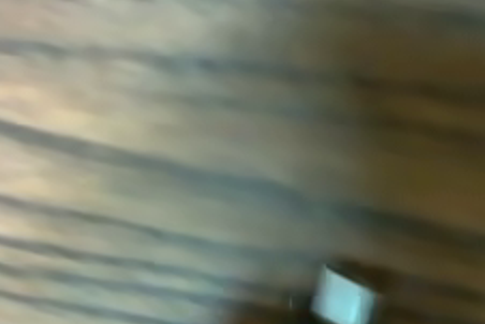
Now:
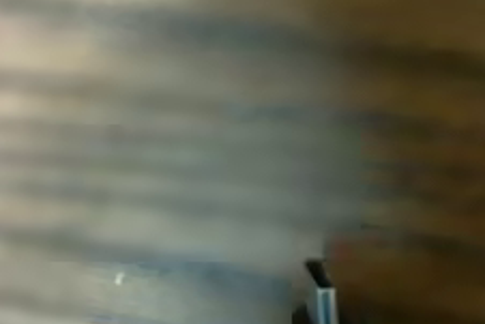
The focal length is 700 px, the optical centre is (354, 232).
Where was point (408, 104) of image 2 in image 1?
[372, 255]
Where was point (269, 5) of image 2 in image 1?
[257, 163]
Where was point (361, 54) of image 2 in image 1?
[334, 211]
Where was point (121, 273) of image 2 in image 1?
out of view
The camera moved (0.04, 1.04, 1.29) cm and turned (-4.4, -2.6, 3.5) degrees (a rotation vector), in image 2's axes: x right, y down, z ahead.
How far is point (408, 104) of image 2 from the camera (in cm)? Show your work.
Same point in image 1: (372, 255)
Lens distortion: small
Corrected for the turn = (372, 255) rotated by (4.4, 2.6, -3.5) degrees = (404, 199)
Shift in y = 199 - 104 = 95 px
Pixels from centre = 199 - 232 = -33 px
Depth = (focal length * move down - pixels from centre * move ahead) / shift = (700 * 1.04 - (-33) * 1.29) / 95 = (728 - (-42.57)) / 95 = 770.57 / 95 = 8.1 cm
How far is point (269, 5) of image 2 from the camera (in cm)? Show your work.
Same point in image 1: (257, 163)
Lens distortion: small
Corrected for the turn = (257, 163) rotated by (4.4, 2.6, -3.5) degrees = (283, 114)
Shift in y = 114 - 5 = 109 px
Pixels from centre = 114 - 232 = -118 px
Depth = (focal length * move down - pixels from centre * move ahead) / shift = (700 * 1.04 - (-118) * 1.29) / 109 = (728 - (-152.22)) / 109 = 880.22 / 109 = 8.1 cm
